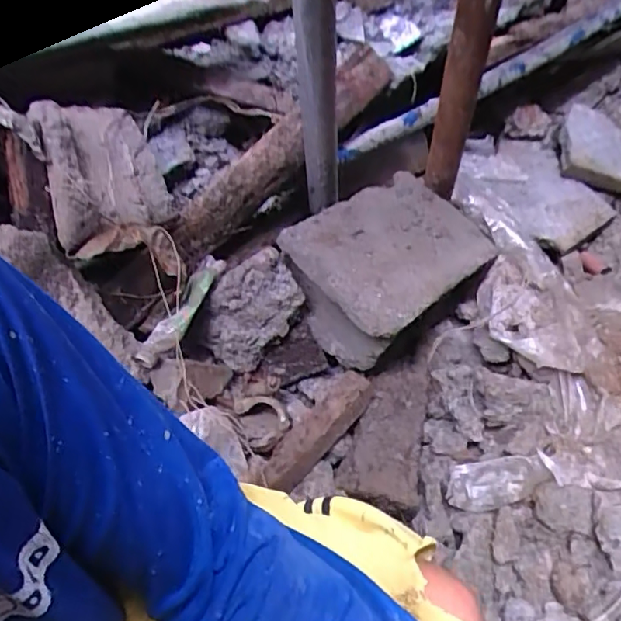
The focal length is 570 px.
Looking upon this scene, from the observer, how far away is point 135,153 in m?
0.84

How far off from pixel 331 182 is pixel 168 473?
601mm

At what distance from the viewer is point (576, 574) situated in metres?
0.72

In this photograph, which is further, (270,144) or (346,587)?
(270,144)

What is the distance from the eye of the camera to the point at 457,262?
2.554ft

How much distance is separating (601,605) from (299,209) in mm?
734

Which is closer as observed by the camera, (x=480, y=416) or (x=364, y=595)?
(x=364, y=595)

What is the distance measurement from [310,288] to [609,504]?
0.48 m

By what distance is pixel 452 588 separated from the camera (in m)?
0.45

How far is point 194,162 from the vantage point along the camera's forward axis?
0.99 m

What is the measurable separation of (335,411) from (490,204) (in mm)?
451

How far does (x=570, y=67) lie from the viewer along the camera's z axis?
100.4 cm

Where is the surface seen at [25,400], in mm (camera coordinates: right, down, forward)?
(-125, 40, 252)

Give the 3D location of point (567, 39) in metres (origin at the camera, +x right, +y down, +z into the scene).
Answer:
(0.418, -0.442, 0.936)

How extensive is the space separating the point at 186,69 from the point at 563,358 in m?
0.74

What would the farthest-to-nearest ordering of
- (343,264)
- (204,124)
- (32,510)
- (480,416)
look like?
(204,124)
(480,416)
(343,264)
(32,510)

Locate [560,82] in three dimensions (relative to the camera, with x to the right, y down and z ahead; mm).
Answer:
(447, -408, 1029)

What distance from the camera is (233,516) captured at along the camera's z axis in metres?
0.40

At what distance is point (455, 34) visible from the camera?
60.9 cm

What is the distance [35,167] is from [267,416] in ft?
1.48

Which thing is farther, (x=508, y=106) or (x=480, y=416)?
(x=508, y=106)

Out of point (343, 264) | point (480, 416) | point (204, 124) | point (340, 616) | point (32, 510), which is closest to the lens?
point (32, 510)

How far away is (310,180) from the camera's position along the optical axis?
0.89 meters
